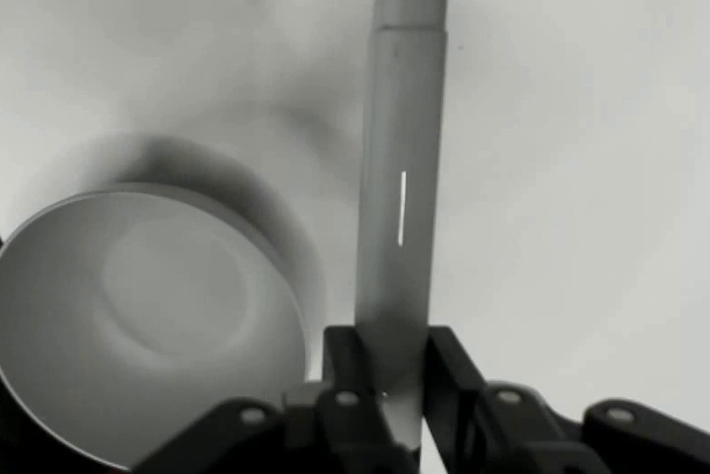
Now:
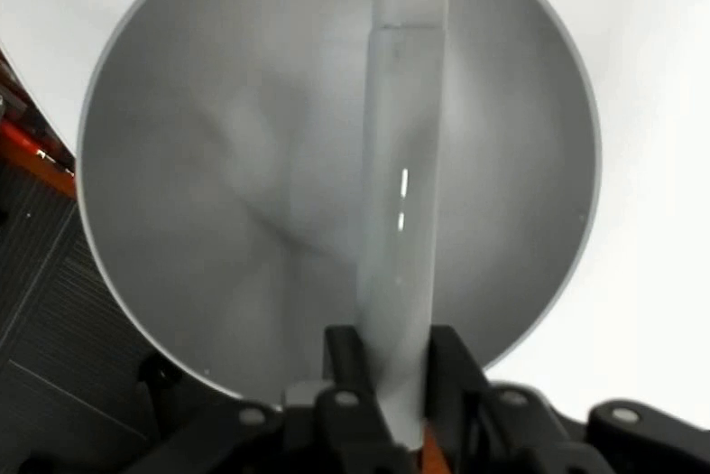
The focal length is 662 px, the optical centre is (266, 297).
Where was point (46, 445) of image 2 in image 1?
out of view
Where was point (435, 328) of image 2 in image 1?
on the gripper
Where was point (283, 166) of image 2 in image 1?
[134, 284]
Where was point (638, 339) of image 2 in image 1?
hidden
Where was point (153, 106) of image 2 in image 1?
[45, 245]
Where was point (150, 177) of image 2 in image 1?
[33, 282]
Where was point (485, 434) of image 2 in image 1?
on the gripper
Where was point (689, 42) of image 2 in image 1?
hidden
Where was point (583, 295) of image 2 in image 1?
hidden
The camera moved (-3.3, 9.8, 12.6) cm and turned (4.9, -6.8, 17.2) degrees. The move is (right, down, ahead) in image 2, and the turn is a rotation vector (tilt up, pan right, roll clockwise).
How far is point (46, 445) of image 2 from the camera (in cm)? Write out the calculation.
Same point in image 1: out of view, so can't triangulate
Depth ~ 138.6 cm
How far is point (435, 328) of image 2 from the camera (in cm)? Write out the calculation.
Same point in image 1: it moves with the camera, so can't triangulate
Depth ~ 16.5 cm
